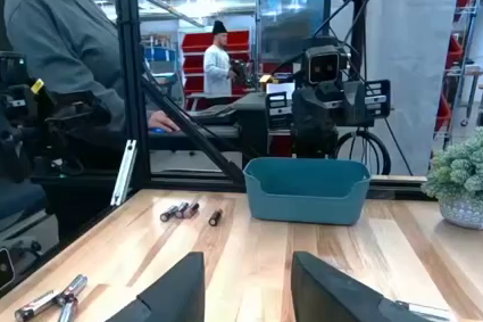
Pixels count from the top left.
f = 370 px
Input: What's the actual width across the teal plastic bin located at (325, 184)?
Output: Around 18.6 centimeters.
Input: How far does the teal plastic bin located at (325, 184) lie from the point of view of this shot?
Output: Around 67.3 centimeters.
